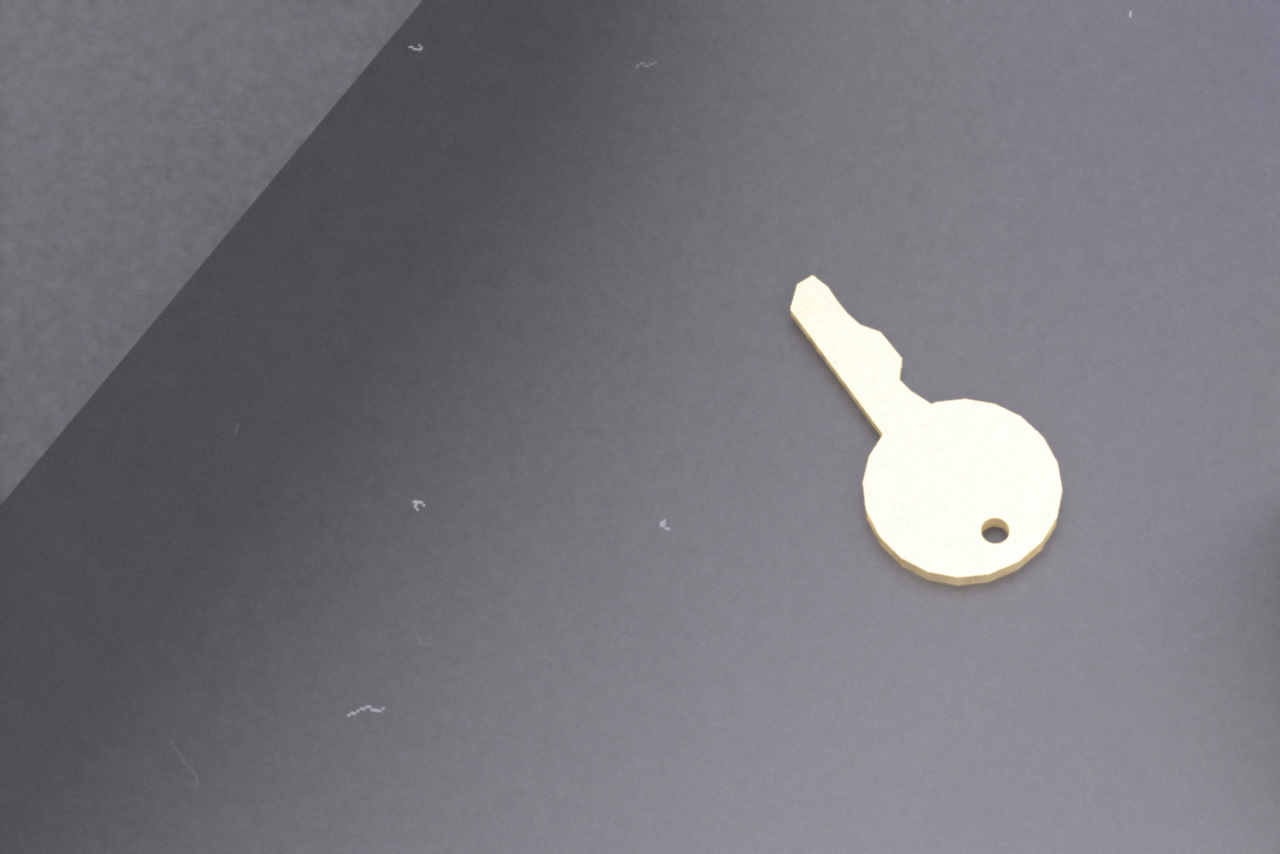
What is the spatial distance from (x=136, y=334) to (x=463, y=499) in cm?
6.0

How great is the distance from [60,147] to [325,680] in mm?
82

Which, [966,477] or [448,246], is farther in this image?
[448,246]

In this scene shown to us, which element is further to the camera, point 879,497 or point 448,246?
point 448,246

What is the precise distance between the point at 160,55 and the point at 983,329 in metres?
0.123

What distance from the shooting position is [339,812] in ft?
0.953

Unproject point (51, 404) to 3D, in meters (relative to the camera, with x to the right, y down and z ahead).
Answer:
(-0.087, -0.003, 0.318)

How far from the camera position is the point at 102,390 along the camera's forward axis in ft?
1.069

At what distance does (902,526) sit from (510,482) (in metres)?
0.057

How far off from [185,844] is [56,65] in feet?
0.347

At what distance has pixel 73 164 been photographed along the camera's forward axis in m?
0.297

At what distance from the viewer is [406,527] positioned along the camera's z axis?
30.9 centimetres

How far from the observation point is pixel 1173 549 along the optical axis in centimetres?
29.2

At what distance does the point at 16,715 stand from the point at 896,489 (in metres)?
0.128

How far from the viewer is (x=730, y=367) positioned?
12.35 inches

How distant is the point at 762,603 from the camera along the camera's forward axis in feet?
0.972

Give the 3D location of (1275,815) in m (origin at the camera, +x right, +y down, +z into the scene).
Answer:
(0.081, 0.049, 0.274)

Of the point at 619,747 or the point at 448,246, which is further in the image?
the point at 448,246

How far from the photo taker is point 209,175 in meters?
0.325

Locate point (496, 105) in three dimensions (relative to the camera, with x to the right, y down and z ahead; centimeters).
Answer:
(-2.3, -5.1, 34.1)

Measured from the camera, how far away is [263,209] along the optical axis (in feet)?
1.107
